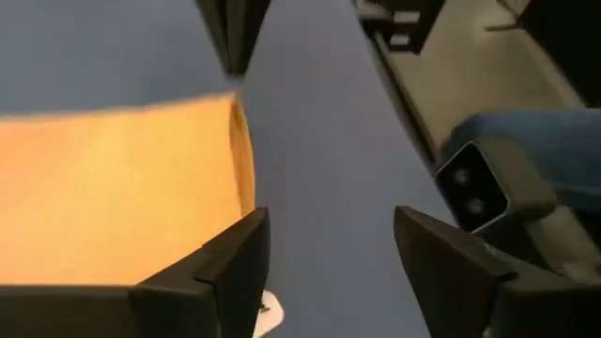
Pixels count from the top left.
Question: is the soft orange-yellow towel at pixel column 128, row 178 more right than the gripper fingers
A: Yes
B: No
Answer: B

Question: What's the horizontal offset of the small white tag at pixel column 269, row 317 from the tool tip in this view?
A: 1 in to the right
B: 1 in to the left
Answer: B

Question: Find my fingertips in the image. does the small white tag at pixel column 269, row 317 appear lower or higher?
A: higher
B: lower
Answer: B

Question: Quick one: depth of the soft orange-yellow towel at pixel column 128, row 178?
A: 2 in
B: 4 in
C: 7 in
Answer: C

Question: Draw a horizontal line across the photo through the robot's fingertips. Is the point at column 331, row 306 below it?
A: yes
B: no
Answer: A

